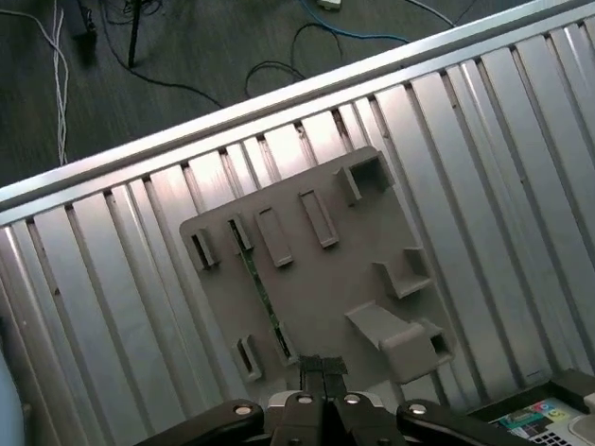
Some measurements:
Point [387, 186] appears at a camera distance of 34.3 cm.
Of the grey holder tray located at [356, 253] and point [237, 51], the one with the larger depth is point [237, 51].
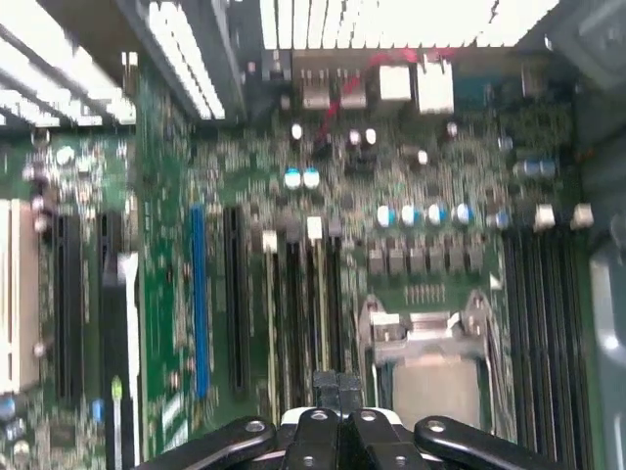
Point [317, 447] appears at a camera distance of 9.3 cm.
